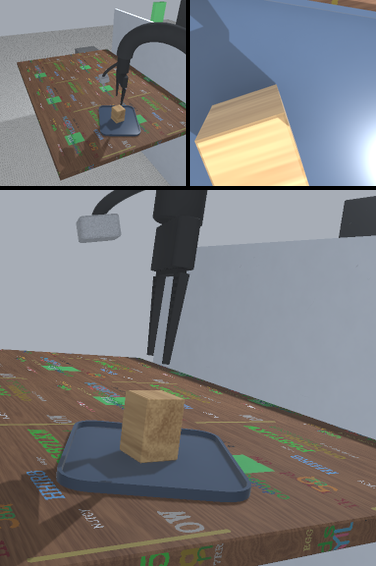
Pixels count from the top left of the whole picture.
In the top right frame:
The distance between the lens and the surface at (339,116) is 9.9in.
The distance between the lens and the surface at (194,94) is 9.4in.
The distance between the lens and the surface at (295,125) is 9.9in.
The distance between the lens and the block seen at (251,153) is 6.9in.
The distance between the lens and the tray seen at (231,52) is 9.3in.
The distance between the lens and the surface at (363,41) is 9.5in.
